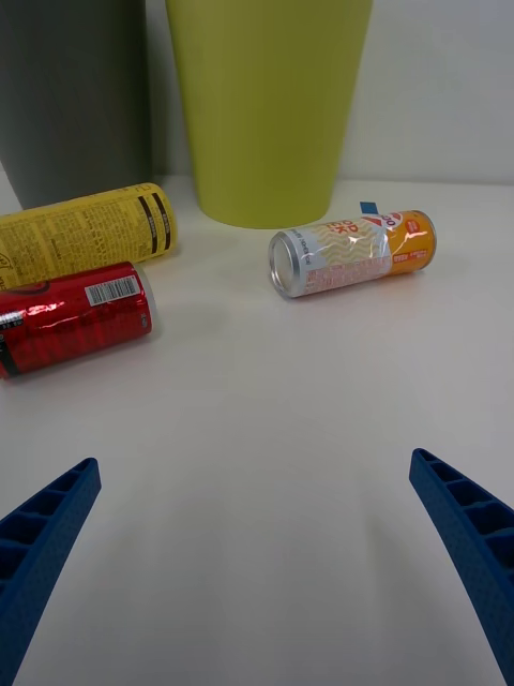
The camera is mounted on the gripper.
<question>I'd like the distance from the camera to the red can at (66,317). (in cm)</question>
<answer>25 cm</answer>
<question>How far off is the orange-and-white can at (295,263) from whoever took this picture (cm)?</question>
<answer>31 cm</answer>
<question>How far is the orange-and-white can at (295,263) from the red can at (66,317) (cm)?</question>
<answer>16 cm</answer>
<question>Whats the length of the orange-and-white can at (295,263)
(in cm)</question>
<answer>14 cm</answer>
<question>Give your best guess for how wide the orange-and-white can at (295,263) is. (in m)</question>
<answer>0.05 m</answer>
